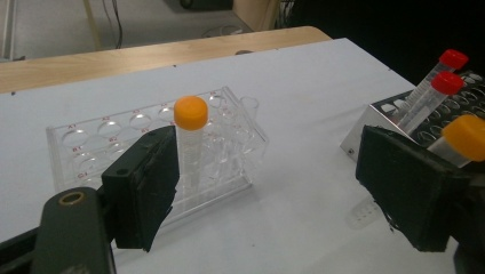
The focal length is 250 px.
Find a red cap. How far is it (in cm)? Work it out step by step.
Location: (453, 58)
Opposite edges: (444, 54), (463, 63)
Span in the image = √((463 - 444)² + (63 - 54)²) = 21 px
Real span ≈ 2.0 cm
Depth = focal length · real span / span in the image = 250 · 2.0 / 21 = 23.8 cm
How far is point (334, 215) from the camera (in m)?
0.257
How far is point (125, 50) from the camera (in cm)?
42.5
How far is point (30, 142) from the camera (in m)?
0.256
